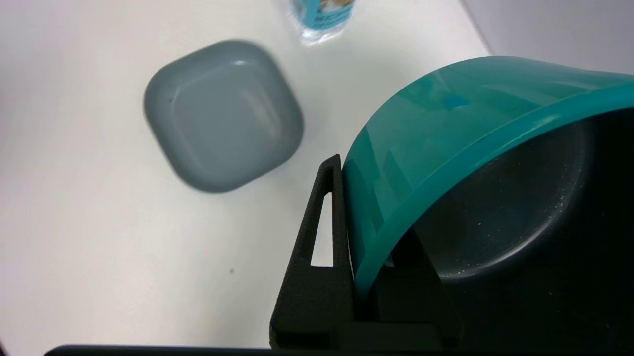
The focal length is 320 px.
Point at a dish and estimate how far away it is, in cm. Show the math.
Position in the image: (223, 116)
Opposite edges: (191, 53), (257, 178)
Size in pixels = sqrt((257 - 191)^2 + (178 - 53)^2) = 141 px
True size: about 14.8 cm
Depth = focal length * true size / size in pixels = 320 * 14.8 / 141 = 33.6 cm
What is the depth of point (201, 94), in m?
0.325
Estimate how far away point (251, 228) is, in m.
0.324
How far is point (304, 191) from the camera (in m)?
0.338
